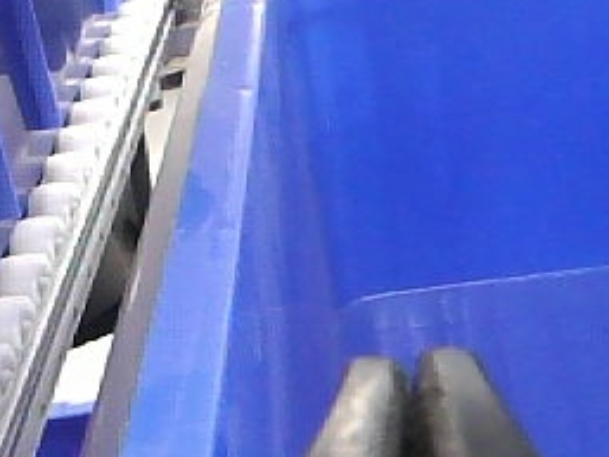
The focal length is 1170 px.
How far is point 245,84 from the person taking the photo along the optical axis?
33.0 cm

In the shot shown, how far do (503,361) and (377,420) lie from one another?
1.183 ft

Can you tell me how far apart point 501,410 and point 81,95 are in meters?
0.740

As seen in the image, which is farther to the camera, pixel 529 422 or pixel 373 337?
pixel 373 337

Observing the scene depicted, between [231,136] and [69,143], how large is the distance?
0.469 meters

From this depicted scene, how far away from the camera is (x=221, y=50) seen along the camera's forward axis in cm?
34.9

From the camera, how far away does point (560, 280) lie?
0.495 meters

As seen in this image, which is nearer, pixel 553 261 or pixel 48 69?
pixel 553 261

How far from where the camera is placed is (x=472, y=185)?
47.8 centimetres

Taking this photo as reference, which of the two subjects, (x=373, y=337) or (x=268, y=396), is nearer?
(x=268, y=396)

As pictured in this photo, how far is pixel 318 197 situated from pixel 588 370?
0.408ft

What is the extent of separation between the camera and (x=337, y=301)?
48.6 centimetres

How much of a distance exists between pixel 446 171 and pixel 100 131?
0.359 metres

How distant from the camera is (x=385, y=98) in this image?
458 millimetres

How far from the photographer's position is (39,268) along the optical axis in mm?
618

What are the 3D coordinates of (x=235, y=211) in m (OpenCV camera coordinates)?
(-0.015, -0.004, 0.266)

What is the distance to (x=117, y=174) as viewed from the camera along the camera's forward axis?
782 millimetres

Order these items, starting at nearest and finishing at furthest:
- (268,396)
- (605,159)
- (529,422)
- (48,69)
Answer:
(268,396), (529,422), (605,159), (48,69)

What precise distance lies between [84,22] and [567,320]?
55.4 cm

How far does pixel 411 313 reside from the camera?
488mm

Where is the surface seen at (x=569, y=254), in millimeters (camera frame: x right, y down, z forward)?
(114, 11, 495)

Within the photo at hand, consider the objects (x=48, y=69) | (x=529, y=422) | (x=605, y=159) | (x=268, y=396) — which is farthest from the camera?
(x=48, y=69)

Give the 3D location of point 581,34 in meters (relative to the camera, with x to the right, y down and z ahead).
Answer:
(0.108, -0.075, 0.443)
